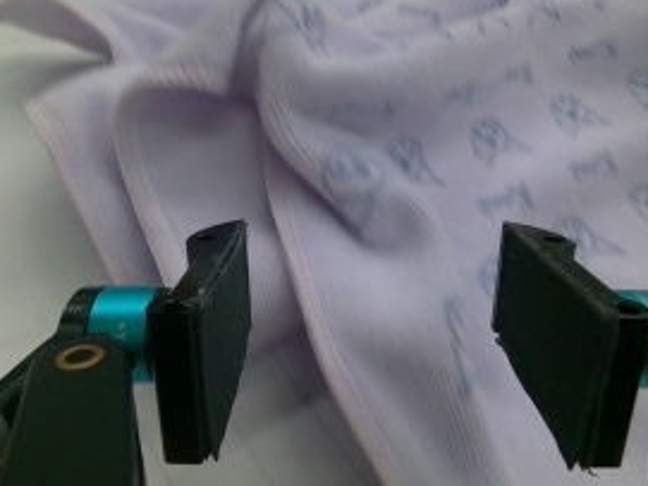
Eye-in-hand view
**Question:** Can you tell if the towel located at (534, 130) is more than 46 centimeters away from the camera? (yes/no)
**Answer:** No.

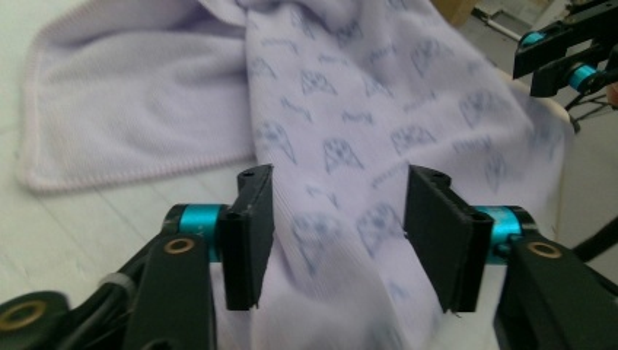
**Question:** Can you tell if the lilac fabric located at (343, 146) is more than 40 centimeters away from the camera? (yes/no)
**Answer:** No.

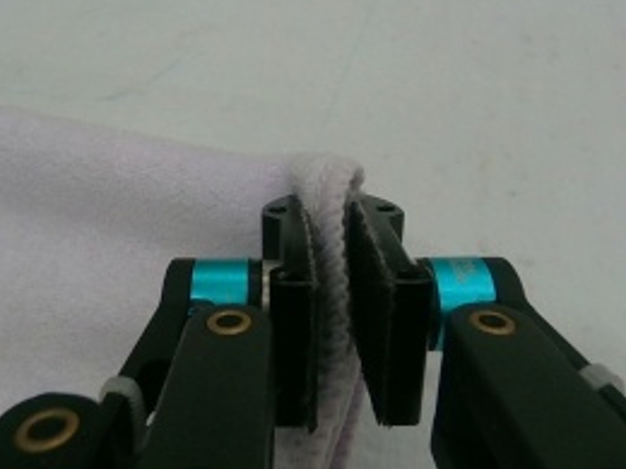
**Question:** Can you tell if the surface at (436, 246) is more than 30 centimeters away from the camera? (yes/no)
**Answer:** No.

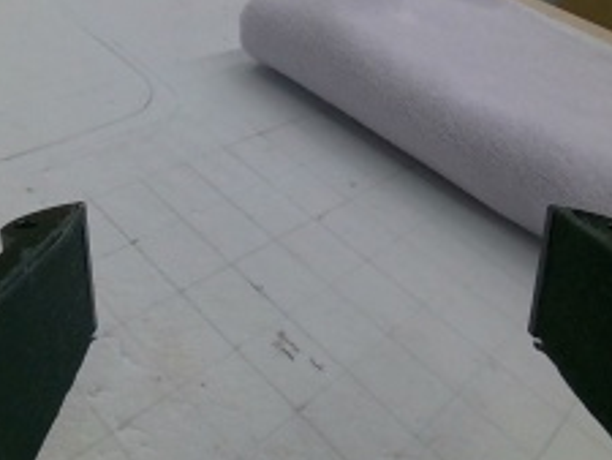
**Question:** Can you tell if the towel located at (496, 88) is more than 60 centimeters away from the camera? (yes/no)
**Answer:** No.

